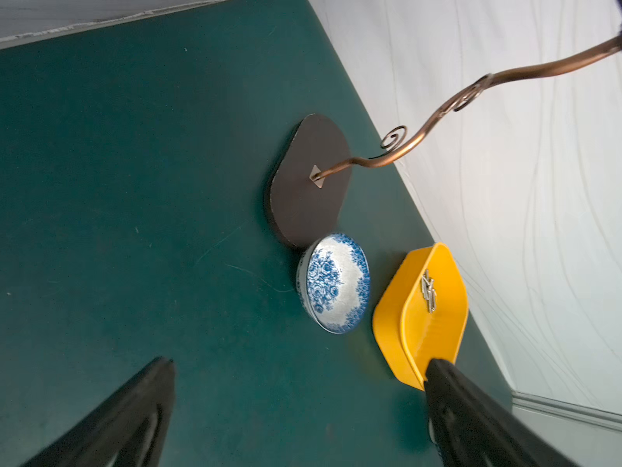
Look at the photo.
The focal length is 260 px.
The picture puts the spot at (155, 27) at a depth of 11.0 inches.
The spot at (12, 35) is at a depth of 8.0 inches.
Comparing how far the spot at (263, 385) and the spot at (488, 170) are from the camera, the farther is the spot at (488, 170).
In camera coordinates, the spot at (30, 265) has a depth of 7.5 inches.
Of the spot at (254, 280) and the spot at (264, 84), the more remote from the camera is the spot at (264, 84).
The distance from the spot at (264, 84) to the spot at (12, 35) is 9.8 inches.
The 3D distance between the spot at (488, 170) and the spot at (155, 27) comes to 22.3 inches.
